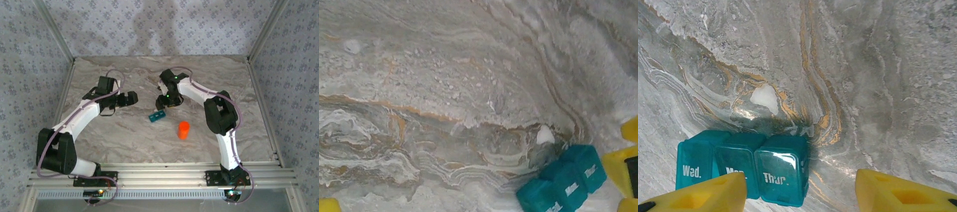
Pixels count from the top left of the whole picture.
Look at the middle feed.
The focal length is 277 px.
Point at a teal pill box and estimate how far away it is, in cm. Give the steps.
Location: (560, 196)
Edges: (547, 166), (580, 206)
Span in the image = √((580 - 547)² + (206 - 166)²) = 52 px
Real span ≈ 4.4 cm
Distance = focal length × real span / span in the image = 277 × 4.4 / 52 = 23.4 cm
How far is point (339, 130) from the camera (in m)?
0.184
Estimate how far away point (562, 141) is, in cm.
26.9
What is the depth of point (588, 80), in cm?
28.9
